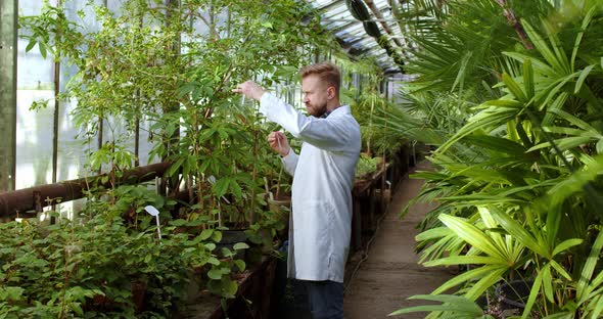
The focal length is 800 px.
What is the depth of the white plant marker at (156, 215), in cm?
296.3
